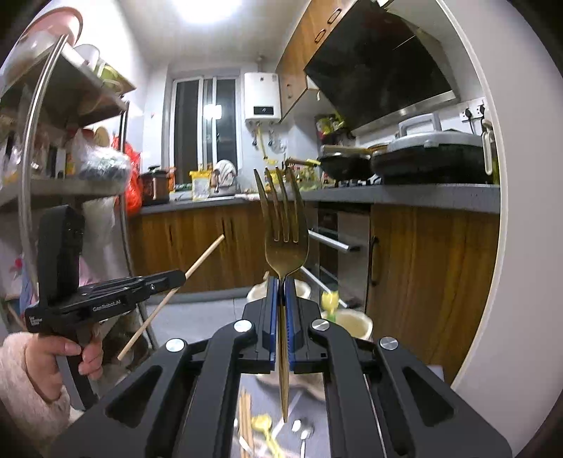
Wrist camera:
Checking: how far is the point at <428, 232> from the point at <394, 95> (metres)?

0.902

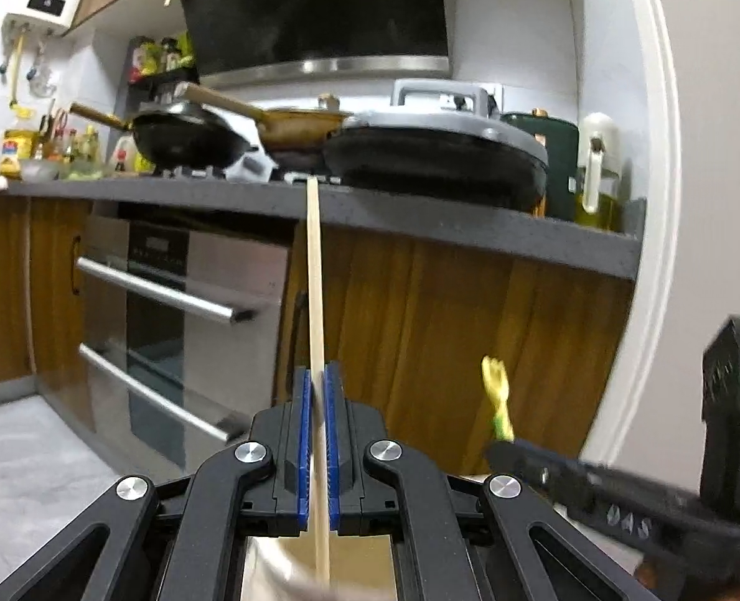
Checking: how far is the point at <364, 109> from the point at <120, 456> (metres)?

1.191

